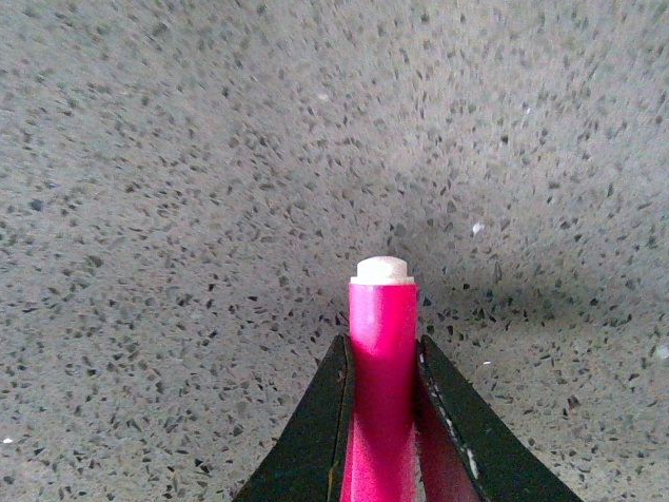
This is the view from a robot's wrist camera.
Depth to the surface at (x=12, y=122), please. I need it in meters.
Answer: 0.121m
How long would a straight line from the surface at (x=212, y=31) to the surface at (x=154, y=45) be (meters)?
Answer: 0.017m
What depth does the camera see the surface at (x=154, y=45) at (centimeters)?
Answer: 12.2cm
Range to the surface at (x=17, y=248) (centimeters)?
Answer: 11.7cm
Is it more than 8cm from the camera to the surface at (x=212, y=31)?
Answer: Yes
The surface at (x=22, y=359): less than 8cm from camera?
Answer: No
